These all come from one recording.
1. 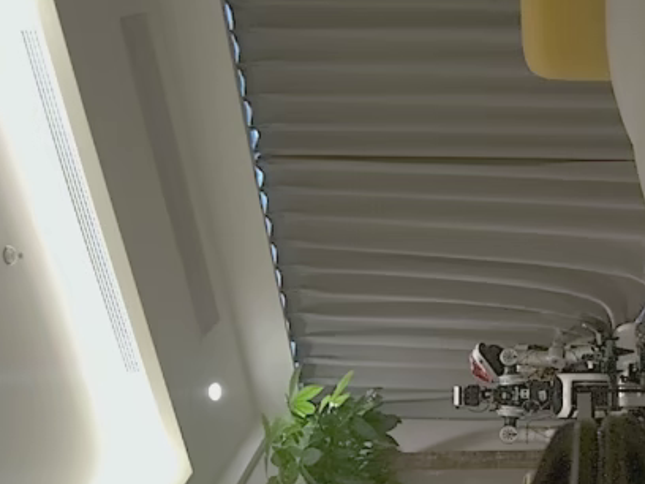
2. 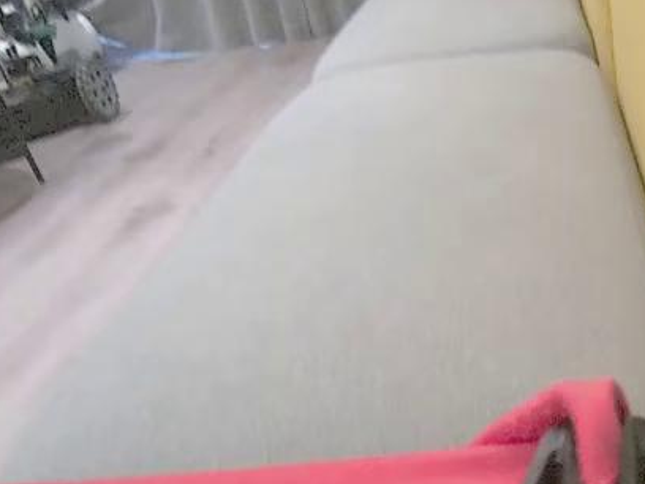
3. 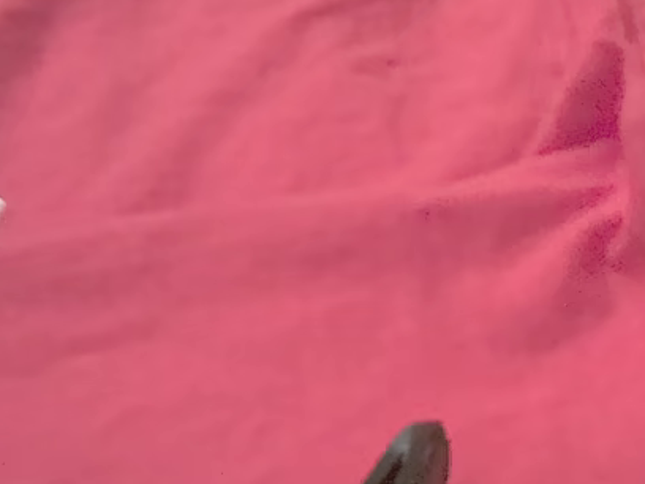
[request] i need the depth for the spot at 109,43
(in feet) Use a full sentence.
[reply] The estimated depth of the spot at 109,43 from the camera is 0.8 ft.
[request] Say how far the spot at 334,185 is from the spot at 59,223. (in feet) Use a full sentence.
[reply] The 3D distance between the spot at 334,185 and the spot at 59,223 comes to 0.2 ft.
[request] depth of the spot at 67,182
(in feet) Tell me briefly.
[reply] The depth of the spot at 67,182 is 0.7 ft.
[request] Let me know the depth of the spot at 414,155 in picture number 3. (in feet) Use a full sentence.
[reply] In camera coordinates, the spot at 414,155 in picture number 3 has a depth of 0.6 ft.
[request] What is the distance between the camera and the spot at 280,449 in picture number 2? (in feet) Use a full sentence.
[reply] The image puts the spot at 280,449 in picture number 2 at a depth of 1.9 ft.
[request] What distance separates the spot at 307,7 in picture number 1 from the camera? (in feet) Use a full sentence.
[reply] The z-distance from the camera to the spot at 307,7 in picture number 1 is 13.3 ft.
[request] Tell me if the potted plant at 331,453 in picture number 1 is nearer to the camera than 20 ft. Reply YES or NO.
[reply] YES
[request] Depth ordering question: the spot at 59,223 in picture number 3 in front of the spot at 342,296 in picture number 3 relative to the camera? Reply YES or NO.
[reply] NO
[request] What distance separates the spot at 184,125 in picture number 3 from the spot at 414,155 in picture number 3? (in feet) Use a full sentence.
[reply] The straight-line distance between the spot at 184,125 in picture number 3 and the spot at 414,155 in picture number 3 is 0.2 ft.
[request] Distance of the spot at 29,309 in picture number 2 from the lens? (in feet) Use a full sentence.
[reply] The spot at 29,309 in picture number 2 sits 6.0 ft from the camera.
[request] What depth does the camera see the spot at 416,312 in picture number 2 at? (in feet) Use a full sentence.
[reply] The estimated depth of the spot at 416,312 in picture number 2 from the camera is 2.2 ft.
